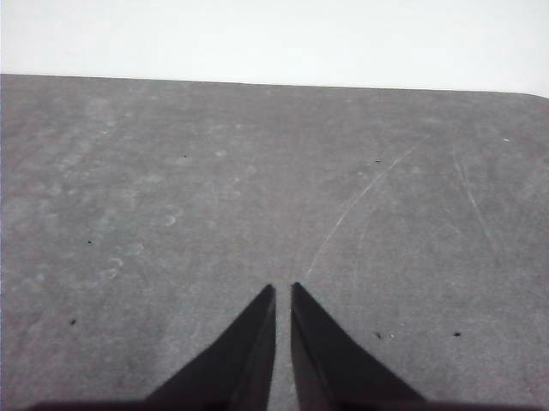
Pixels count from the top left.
Q1. how far away is pixel [240, 137] from the camera in this shot
Measure in m.
A1. I'd say 0.505 metres.

Q2. Which one is farther, camera-wise: pixel [360, 131] or pixel [85, 145]?
A2. It's pixel [360, 131].

Q3. quick q: pixel [226, 121] under 0.3 metres from the cam? (Y/N)
A3. N

Q4. Please estimate how far pixel [151, 48] lies from pixel [226, 121]. Measure in m.
A4. The distance is about 0.227 metres.

Q5. Distance of pixel [53, 87] from the lens in m?
A5. Looks like 0.626 metres.

Q6. Which one is less deep in the scene, pixel [408, 271] or pixel [151, 48]?
A6. Pixel [408, 271] is closest.

